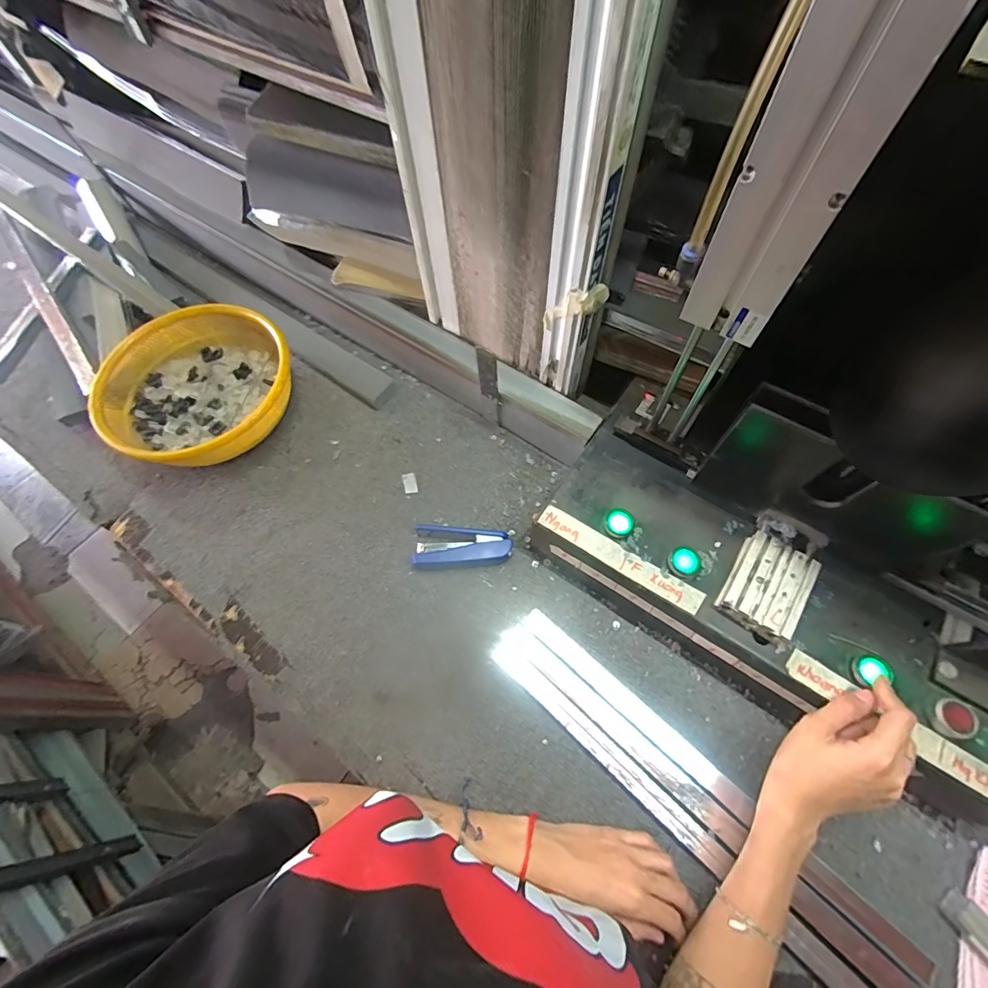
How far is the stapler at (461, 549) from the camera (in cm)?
51.4
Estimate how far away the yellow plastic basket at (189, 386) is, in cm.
57.8
